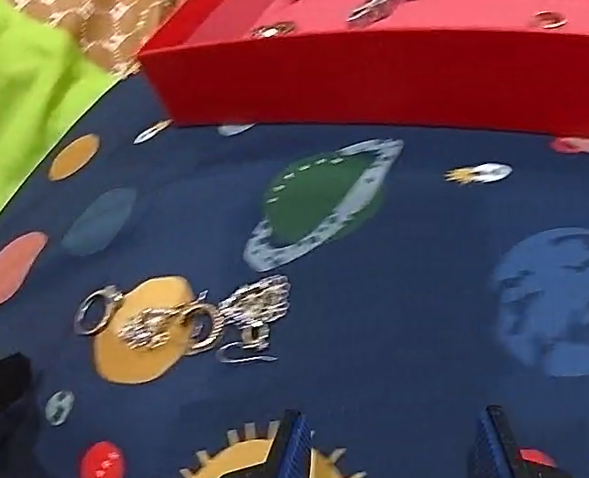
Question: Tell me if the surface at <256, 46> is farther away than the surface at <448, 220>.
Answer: yep

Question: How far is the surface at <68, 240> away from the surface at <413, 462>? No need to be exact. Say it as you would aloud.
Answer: one hundred ninety-four millimetres

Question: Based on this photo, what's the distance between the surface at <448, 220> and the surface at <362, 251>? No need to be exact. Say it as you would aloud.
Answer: thirty-two millimetres

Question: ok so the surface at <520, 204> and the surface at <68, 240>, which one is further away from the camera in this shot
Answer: the surface at <68, 240>

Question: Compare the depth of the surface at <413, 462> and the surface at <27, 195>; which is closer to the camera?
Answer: the surface at <413, 462>

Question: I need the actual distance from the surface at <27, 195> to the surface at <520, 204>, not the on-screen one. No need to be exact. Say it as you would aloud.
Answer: two hundred sixty-six millimetres

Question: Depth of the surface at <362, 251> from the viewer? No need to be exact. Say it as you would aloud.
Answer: one hundred ninety millimetres

